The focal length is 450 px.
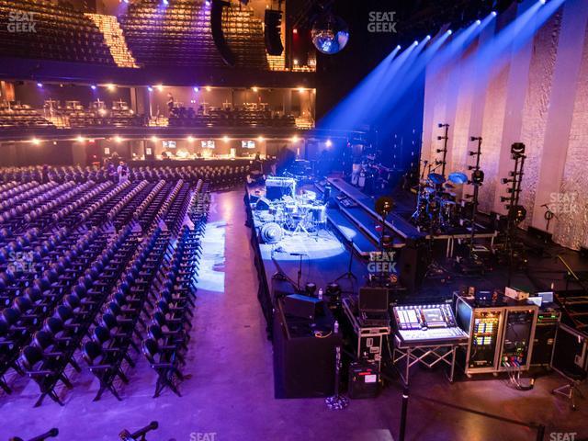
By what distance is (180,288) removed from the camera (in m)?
7.73

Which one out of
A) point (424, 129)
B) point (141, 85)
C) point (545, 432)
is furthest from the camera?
point (141, 85)

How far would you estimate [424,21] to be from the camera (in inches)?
522

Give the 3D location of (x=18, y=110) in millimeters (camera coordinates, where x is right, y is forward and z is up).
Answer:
(-12065, 19547, 4814)

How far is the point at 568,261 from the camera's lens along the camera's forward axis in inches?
342

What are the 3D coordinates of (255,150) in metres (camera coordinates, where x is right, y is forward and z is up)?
(-2.15, 25.12, 3.96)

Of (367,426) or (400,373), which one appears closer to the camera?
(367,426)

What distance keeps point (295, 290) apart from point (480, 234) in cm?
467

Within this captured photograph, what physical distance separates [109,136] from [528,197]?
58.2ft

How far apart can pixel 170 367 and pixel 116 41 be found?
901 inches

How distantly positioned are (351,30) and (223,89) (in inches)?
352

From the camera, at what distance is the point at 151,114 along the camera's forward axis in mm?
24547

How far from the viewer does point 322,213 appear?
36.6 feet

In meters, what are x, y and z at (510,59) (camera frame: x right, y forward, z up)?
(5.58, 11.49, 4.16)

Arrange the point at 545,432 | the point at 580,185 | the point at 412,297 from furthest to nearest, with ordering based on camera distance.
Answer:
the point at 580,185, the point at 412,297, the point at 545,432

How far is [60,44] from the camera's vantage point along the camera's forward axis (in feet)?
68.2

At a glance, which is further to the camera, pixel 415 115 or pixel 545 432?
pixel 415 115

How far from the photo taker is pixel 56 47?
20578mm

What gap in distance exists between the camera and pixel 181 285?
25.5 ft

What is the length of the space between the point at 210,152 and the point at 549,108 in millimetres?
18201

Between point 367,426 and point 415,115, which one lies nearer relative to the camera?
point 367,426

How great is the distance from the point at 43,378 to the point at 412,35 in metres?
14.8

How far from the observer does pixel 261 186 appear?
18156 millimetres
